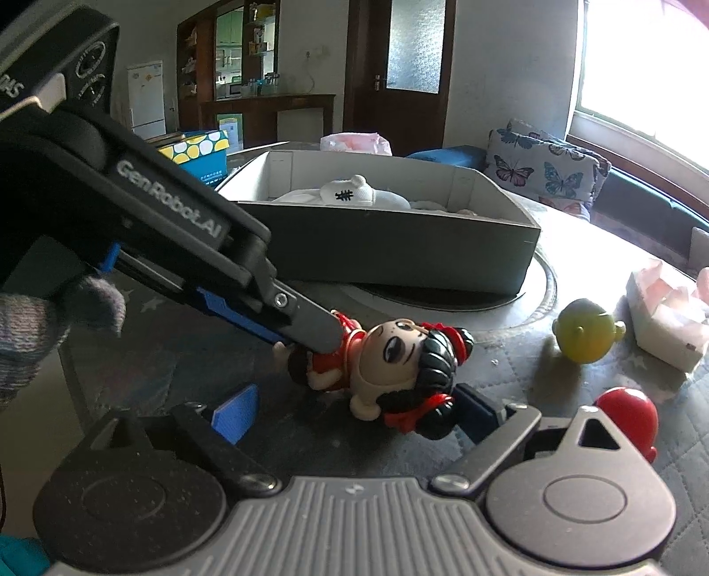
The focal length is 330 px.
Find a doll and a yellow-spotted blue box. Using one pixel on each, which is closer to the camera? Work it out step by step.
Doll: at (397, 368), depth ≈ 14.3 cm
Yellow-spotted blue box: at (200, 153), depth ≈ 43.0 cm
Depths: 14.3 < 43.0
Answer: doll
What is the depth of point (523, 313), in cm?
26.0
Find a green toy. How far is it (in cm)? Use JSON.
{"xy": [587, 331], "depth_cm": 18.2}
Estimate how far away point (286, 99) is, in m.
2.026
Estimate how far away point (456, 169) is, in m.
0.388
